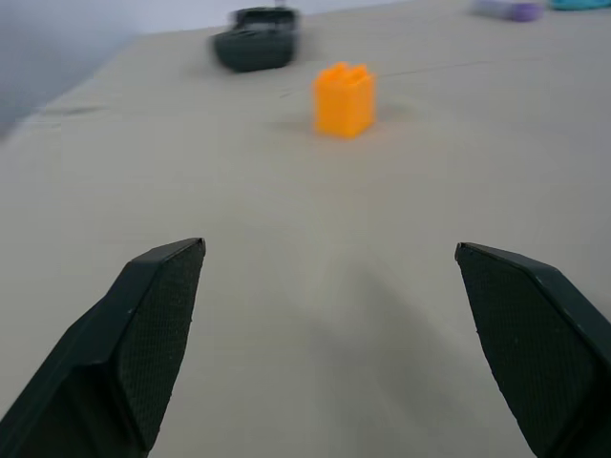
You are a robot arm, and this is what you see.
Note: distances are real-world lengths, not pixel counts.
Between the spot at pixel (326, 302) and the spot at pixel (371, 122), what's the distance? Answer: 0.170 m
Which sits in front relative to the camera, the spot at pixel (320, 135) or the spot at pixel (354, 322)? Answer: The spot at pixel (354, 322), by the look of it.
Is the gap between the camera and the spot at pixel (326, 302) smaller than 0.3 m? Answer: yes
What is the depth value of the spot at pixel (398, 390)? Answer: Depth: 0.106 m.
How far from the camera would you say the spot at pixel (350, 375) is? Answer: About 0.115 m.
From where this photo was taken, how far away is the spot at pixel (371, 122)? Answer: The spot at pixel (371, 122) sits about 0.271 m away.
